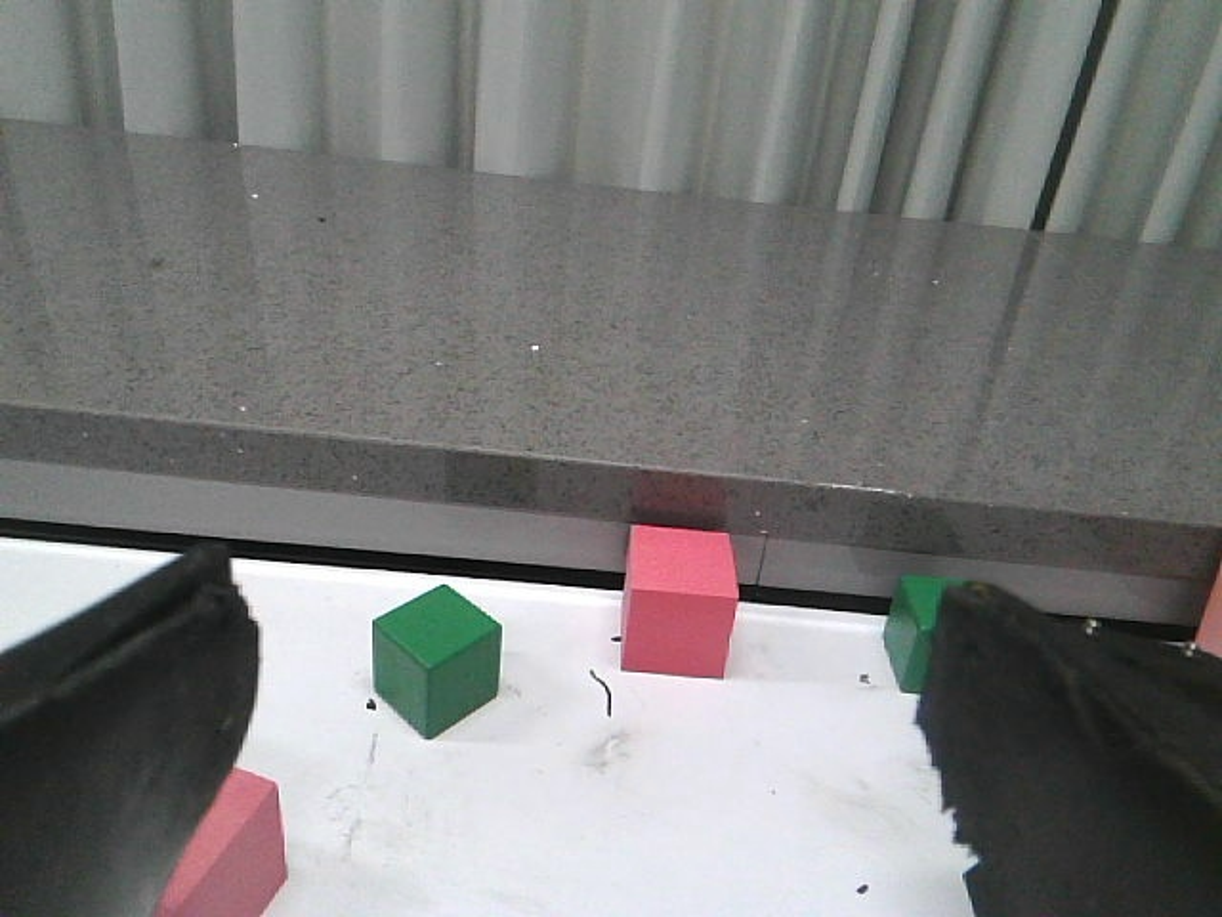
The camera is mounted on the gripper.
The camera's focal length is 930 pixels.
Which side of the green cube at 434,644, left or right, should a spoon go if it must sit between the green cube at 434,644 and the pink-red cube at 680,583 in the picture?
right
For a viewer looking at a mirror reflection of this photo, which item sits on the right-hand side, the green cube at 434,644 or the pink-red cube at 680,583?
the green cube
